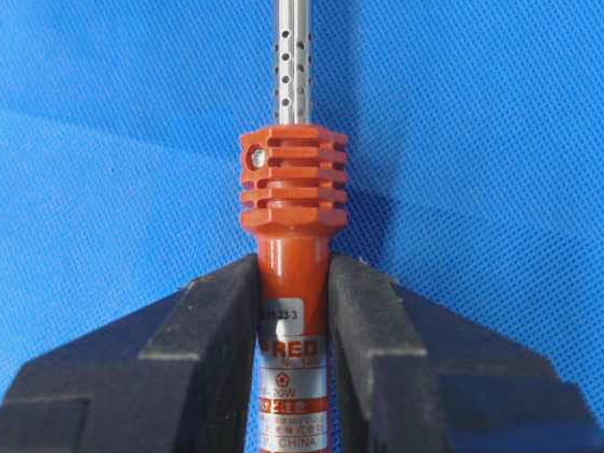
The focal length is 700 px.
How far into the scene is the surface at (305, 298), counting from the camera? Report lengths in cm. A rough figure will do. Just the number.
15
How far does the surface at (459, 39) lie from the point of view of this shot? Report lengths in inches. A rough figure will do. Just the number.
6
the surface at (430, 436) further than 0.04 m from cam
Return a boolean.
true
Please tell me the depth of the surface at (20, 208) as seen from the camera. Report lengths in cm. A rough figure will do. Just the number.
18
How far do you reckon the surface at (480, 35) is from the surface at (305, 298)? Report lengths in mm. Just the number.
72
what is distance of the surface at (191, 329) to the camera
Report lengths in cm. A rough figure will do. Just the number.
10
